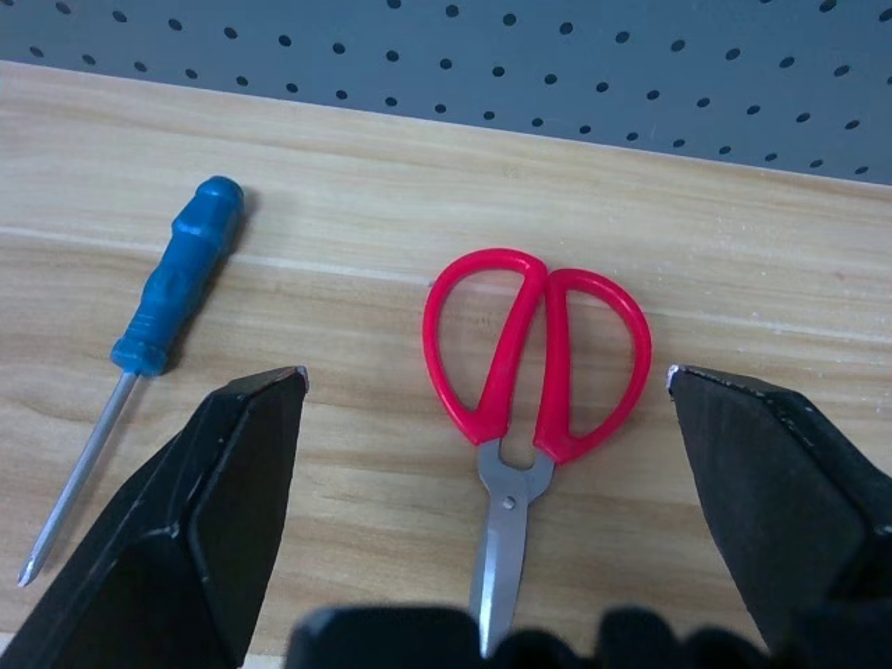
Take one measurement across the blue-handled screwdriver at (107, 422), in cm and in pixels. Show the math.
Actual size ≈ 15.0 cm
Edges: (27, 584), (229, 180)
Size in the image = √((229 - 27)² + (584 - 180)²) = 452 px
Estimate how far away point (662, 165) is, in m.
0.27
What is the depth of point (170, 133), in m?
0.25
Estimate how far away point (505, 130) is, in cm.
26.7
